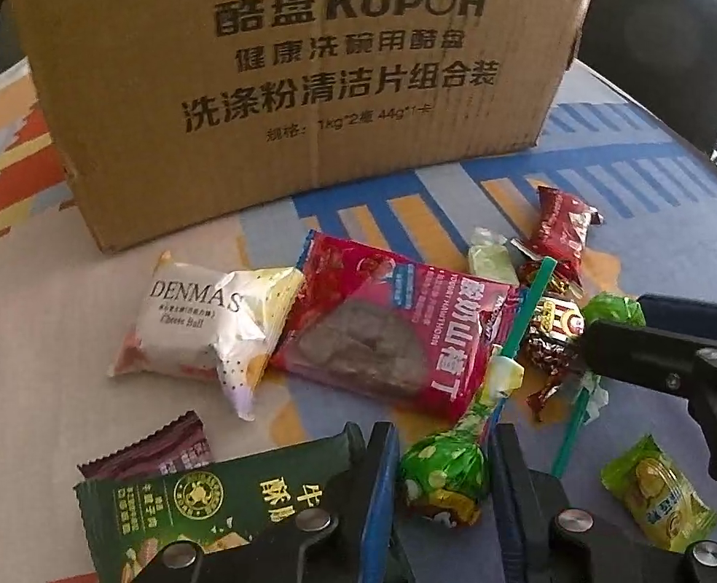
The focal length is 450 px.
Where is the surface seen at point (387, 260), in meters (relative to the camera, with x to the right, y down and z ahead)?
(0.010, -0.011, 0.154)

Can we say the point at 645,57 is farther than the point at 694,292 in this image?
Yes

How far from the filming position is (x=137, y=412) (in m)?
0.137

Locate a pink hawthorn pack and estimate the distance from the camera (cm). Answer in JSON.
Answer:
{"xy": [390, 323], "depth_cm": 14.1}

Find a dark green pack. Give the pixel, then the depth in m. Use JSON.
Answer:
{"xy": [192, 505], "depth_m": 0.101}

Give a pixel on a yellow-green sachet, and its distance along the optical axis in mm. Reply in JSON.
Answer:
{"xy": [660, 495], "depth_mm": 101}

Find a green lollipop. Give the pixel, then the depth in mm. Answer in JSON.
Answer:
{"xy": [444, 473], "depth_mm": 102}

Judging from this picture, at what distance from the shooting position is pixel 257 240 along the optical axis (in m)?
0.186

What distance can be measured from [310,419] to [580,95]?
31.1cm

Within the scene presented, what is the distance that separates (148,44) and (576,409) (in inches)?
7.44

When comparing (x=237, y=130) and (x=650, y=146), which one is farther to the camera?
(x=650, y=146)

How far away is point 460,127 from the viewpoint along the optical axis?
0.660 ft

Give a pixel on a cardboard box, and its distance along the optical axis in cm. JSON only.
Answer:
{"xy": [302, 47], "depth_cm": 14.4}

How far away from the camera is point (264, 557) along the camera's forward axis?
0.066 metres

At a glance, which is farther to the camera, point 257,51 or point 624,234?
point 624,234

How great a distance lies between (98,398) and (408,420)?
112 millimetres

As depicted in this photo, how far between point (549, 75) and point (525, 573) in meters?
0.213

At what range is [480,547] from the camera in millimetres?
110

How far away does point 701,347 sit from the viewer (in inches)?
3.68

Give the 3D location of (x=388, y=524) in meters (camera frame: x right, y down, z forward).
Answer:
(0.005, 0.053, 0.092)

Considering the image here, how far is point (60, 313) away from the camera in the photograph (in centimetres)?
16.4

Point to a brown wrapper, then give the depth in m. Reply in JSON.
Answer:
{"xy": [156, 447], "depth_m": 0.120}

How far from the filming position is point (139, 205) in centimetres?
16.7
